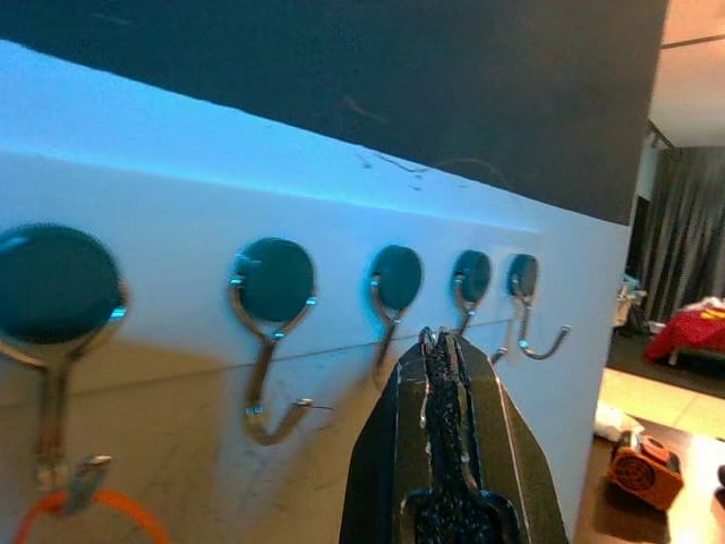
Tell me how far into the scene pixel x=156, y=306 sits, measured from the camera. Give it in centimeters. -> 8.4
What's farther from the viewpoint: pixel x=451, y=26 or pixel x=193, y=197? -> pixel x=451, y=26
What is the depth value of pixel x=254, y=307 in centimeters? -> 9.5
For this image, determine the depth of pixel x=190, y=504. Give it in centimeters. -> 9.9
